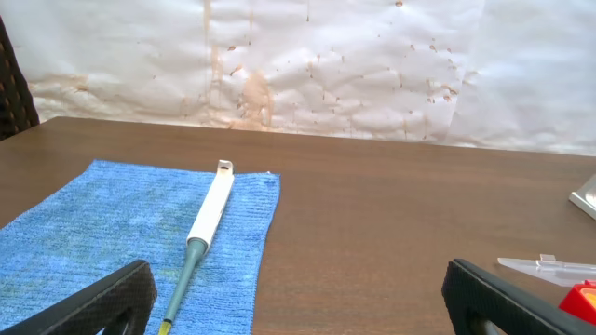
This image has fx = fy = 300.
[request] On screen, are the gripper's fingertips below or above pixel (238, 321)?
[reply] Above.
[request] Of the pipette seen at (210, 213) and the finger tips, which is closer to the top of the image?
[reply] The pipette seen at (210, 213).
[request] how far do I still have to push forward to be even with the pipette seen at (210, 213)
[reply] 220 millimeters.
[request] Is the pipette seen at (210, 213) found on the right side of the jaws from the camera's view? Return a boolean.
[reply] False
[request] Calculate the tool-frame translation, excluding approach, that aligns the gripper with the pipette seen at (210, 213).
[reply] 111 millimeters left / 134 millimeters down.
